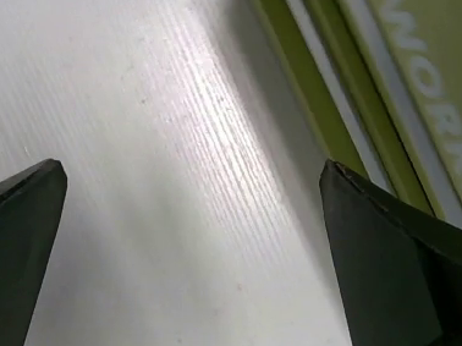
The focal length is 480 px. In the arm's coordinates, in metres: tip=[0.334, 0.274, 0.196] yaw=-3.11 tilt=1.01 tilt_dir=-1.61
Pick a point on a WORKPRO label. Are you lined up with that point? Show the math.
WORKPRO label: at (441, 115)
Spot straight below the gripper: (171, 173)
Gap right in the picture ≈ 0.096 m
Gap up in the picture ≈ 0.023 m
Picture right, in the arm's axes = (cos(yaw), sin(yaw)) = (cos(-3.11), sin(-3.11)) = (-1.000, -0.032)
Picture up, in the arm's axes = (-sin(yaw), cos(yaw)) = (0.032, -1.000)
Move = gap right · picture right + gap up · picture up = 0.096 · (-1.000, -0.032) + 0.023 · (0.032, -1.000) = (-0.095, -0.026) m
Goal = tip + move = (0.334, 0.274) + (-0.095, -0.026) = (0.239, 0.248) m
Length of the move = √((-0.095)² + (-0.026)²) = 0.098 m
Lined up (within 0.02 m)? 0.098 ≥ 0.02, so no
